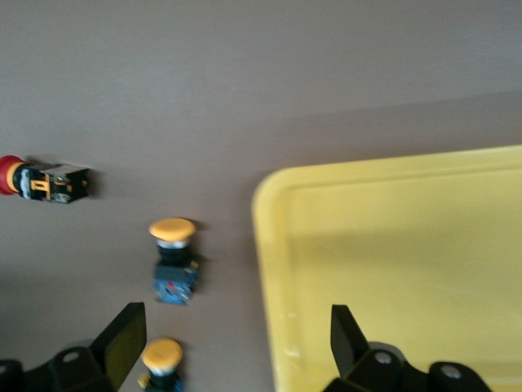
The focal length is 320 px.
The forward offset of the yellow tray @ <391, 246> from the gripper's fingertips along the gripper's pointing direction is 125 mm.
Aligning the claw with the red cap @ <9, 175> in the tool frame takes 215 mm to the left and 66 mm up.
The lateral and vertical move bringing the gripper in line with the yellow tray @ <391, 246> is 130 mm to the right and 0 mm up.
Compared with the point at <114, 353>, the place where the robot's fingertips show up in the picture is higher.
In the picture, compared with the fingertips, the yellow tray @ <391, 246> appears higher.
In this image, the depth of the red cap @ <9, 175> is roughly 280 mm.
